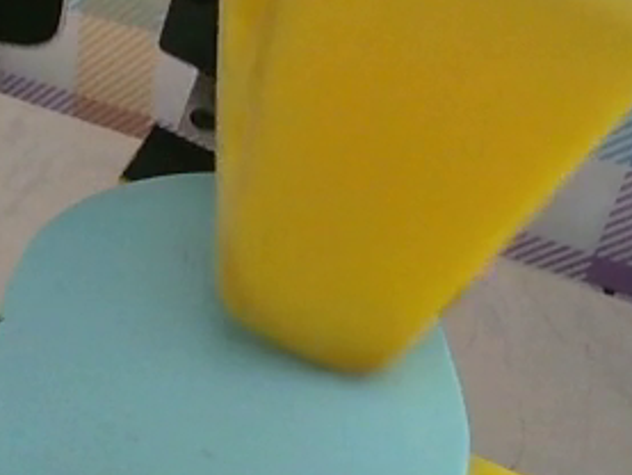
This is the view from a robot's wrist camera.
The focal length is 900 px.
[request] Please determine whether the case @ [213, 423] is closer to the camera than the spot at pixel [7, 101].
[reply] yes
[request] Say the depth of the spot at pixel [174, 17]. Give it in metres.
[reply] 0.148 metres
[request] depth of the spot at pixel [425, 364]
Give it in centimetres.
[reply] 7.6 centimetres
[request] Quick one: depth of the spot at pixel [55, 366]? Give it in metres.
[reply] 0.070 metres
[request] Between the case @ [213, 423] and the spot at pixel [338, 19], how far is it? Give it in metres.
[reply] 0.031 metres
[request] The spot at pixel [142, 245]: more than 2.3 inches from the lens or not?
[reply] yes
